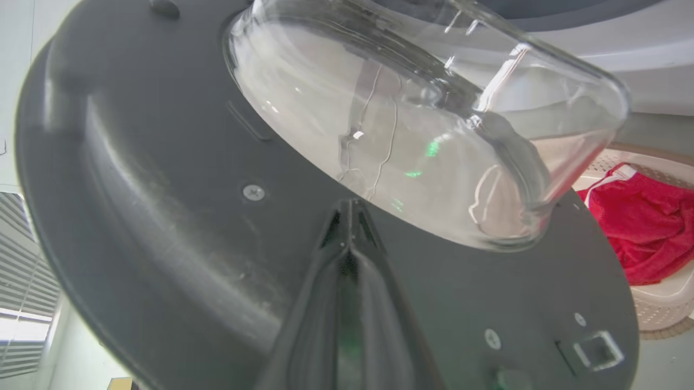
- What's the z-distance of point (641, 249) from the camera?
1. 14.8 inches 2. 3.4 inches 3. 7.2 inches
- 1.
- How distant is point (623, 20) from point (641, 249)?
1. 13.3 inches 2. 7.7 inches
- 1.
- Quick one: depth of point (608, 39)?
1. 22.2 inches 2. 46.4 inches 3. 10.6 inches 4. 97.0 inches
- 3.
